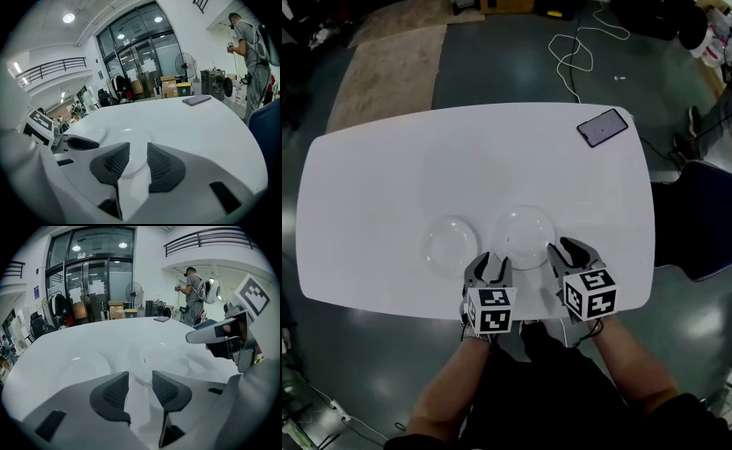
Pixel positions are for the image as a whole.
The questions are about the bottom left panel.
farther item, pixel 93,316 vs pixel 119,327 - pixel 93,316
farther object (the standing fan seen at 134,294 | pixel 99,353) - the standing fan seen at 134,294
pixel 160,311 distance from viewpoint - 226 cm
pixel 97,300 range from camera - 203 cm
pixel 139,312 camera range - 254 cm
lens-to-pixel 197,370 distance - 13 cm
